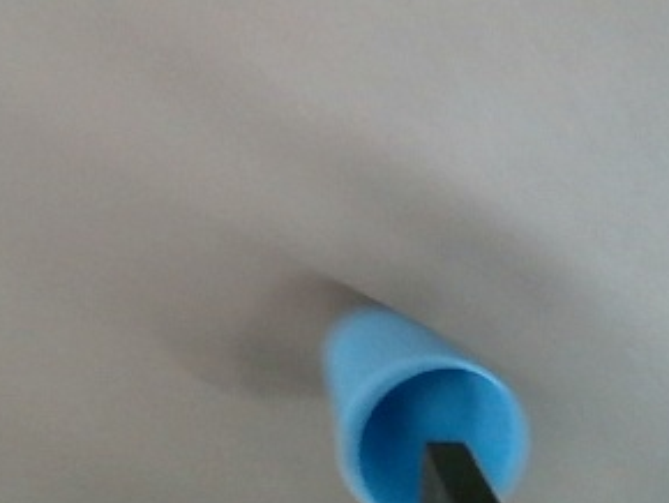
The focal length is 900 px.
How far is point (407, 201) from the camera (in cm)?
47.5
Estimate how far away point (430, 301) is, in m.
0.484
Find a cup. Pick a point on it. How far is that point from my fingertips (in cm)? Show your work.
Where the fingertips would meet: pixel (156, 493), depth ~ 16.4 cm
Cup: pixel (418, 400), depth ~ 44.8 cm
Ahead = object depth - fingertip depth = 44.8 - 16.4 = 28.4 cm
Right of the fingertips ~ 11.4 cm
Down from the fingertips ~ 6.1 cm
Distance = sqrt(ahead**2 + right**2 + down**2) = sqrt(28.4**2 + 11.4**2 + 6.1**2) = 31.2 cm
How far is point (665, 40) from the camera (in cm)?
46.9
